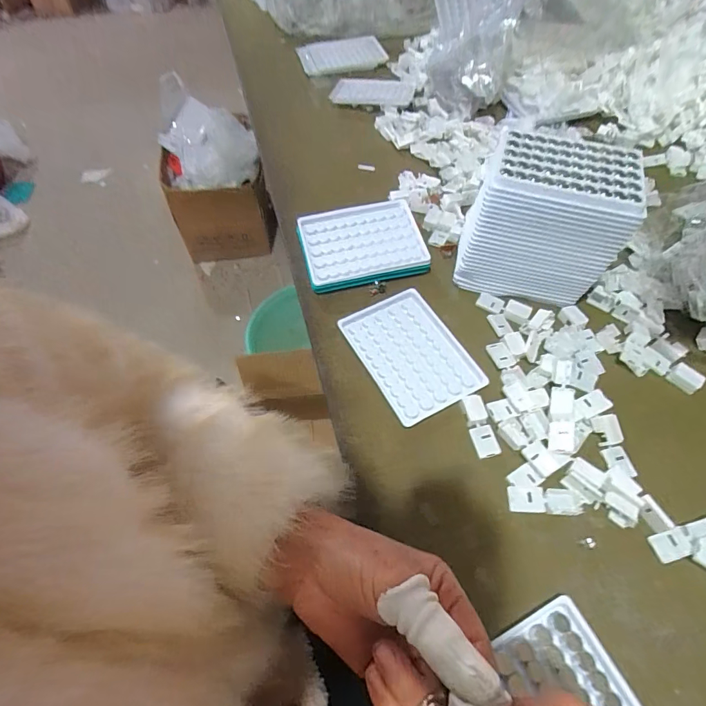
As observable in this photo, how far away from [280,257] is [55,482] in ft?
4.118

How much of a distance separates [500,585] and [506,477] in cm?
8.1

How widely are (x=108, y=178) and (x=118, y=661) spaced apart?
1886 millimetres

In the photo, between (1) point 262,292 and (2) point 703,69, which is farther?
(1) point 262,292

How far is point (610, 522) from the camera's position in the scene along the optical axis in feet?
1.053

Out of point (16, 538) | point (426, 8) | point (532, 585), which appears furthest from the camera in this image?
point (426, 8)

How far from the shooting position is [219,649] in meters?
0.219

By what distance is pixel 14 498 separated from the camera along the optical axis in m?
0.139

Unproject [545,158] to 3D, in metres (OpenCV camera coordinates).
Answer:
(0.176, -0.177, 0.371)

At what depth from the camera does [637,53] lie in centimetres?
64.7

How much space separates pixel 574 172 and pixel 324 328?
267mm

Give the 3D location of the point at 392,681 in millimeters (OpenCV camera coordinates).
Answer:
(20, 169, 208)

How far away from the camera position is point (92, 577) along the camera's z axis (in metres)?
0.158

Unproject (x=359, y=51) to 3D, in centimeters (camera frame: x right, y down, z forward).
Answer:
(1.1, -53.3, 71.9)

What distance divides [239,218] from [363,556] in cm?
119.8

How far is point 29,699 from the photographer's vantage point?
0.133 meters

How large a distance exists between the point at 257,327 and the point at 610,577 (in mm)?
1081

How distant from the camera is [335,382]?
39.0cm

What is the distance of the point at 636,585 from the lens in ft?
0.977

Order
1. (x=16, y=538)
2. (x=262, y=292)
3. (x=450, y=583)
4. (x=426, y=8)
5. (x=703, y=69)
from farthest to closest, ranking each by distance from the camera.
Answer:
(x=262, y=292), (x=426, y=8), (x=703, y=69), (x=450, y=583), (x=16, y=538)

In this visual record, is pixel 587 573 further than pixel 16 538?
Yes

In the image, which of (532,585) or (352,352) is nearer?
(532,585)

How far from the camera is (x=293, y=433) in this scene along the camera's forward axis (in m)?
0.300
